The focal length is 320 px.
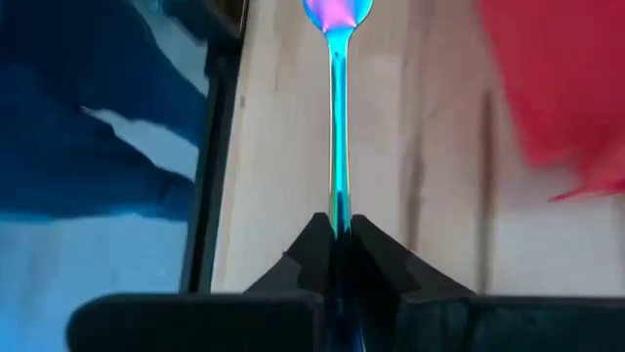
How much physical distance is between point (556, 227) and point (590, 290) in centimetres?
2.7

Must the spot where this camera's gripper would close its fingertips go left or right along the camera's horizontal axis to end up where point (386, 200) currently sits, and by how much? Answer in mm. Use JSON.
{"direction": "right", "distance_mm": 26}

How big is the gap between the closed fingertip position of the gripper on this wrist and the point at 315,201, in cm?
5.3

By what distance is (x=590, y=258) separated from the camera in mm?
129

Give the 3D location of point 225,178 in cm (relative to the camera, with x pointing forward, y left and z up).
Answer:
(17.8, 4.8, -0.2)

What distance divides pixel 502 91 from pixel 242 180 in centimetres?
13.8

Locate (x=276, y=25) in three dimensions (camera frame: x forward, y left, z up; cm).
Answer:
(19.2, 2.1, 9.0)

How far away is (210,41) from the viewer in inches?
7.67

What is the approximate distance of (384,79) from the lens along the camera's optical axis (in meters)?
0.168

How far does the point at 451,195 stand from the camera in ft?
0.482

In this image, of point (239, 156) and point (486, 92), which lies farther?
point (239, 156)

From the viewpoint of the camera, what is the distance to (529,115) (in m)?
0.146

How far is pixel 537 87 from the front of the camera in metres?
0.148

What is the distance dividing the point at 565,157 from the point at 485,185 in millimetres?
36

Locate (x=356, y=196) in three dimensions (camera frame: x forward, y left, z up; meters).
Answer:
(0.157, -0.023, -0.011)

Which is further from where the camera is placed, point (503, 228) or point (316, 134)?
point (316, 134)

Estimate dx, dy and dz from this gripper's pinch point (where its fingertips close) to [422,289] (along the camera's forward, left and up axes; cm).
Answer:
(-4.9, -1.1, -0.3)

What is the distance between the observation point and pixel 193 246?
0.575 feet

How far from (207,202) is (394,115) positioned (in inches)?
4.38

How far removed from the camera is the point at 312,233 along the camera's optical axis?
8.8 cm

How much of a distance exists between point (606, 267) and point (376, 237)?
0.365ft

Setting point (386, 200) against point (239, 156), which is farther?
point (239, 156)

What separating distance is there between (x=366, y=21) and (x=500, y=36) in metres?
0.069

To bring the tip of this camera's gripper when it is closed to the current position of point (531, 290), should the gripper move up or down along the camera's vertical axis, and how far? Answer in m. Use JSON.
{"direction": "down", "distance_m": 0.030}

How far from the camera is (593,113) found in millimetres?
140
